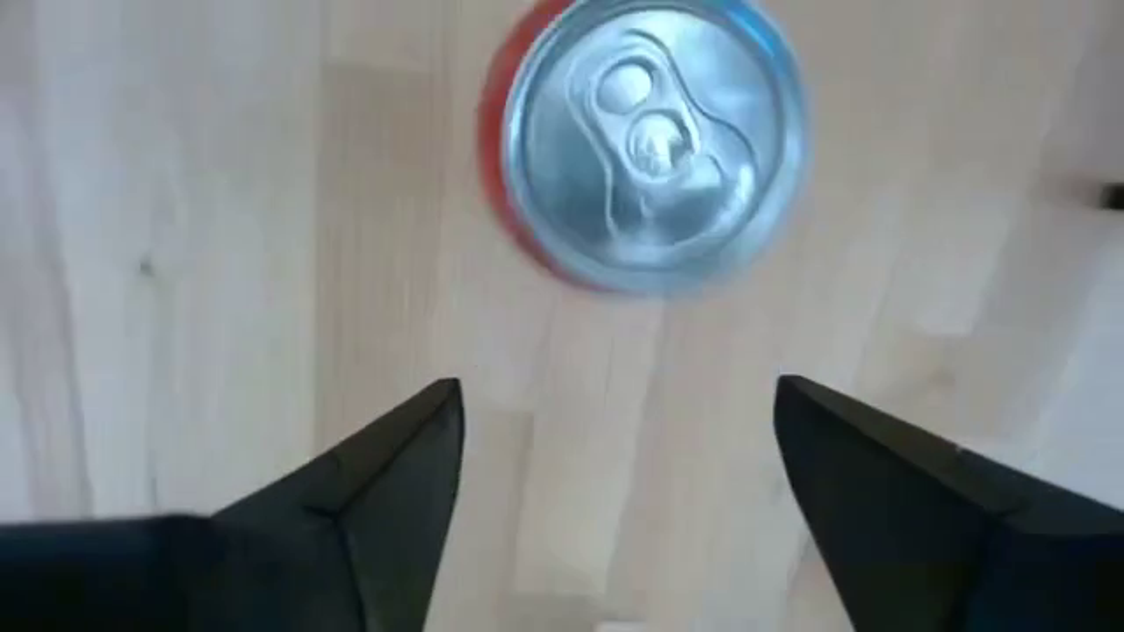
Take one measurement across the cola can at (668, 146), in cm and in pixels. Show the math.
Actual span ≈ 12.2 cm
Opposite edges: (478, 146), (806, 146)
Span in the image = 806 - 478 = 328 px
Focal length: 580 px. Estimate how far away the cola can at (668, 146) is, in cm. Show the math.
Depth = focal length · actual span / span in the image = 580 · 12.2 / 328 = 21.6 cm
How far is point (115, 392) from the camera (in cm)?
22.5
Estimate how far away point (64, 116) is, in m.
0.196
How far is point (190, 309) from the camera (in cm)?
21.7
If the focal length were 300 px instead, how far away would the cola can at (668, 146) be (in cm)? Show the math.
Depth = focal length · actual span / span in the image = 300 · 12.2 / 328 = 11.2 cm
